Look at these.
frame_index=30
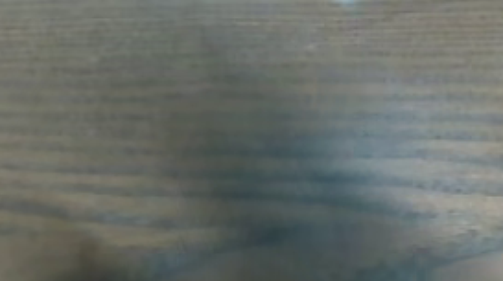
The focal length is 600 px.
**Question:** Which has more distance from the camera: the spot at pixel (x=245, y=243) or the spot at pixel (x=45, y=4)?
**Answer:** The spot at pixel (x=45, y=4), it's more distant.

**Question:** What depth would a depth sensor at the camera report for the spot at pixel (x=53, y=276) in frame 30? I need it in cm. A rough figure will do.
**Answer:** About 18 cm from the camera.

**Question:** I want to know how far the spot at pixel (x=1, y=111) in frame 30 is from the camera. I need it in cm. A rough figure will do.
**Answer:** Estimated at 20 cm.

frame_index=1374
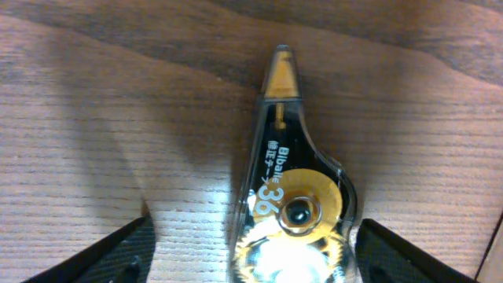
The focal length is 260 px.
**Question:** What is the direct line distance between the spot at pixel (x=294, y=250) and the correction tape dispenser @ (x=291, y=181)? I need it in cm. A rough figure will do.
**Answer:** 2 cm

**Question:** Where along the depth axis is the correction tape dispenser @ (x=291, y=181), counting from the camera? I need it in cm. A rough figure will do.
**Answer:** The correction tape dispenser @ (x=291, y=181) sits about 7 cm away.

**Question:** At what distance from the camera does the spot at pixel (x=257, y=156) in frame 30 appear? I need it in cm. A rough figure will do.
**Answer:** 20 cm or so.

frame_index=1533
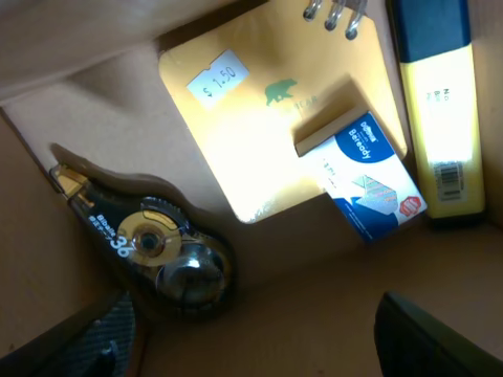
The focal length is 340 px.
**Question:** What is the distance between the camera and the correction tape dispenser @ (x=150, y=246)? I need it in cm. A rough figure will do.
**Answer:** Estimated at 15 cm.

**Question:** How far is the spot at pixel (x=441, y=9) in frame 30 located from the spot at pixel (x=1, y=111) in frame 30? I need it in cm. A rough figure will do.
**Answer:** It comes to 16 cm.

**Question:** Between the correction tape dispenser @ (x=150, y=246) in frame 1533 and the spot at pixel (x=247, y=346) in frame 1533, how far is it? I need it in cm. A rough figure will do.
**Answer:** Best guess: 6 cm.

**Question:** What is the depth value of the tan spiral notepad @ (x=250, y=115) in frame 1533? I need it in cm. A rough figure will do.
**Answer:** 13 cm or so.

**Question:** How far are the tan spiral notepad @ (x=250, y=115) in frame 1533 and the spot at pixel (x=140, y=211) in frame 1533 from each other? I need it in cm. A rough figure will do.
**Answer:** Roughly 6 cm in a straight line.

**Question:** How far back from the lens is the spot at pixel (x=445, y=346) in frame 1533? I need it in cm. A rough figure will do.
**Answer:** Its depth is about 6 cm.

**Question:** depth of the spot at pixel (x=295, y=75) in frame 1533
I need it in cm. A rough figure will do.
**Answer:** 12 cm.

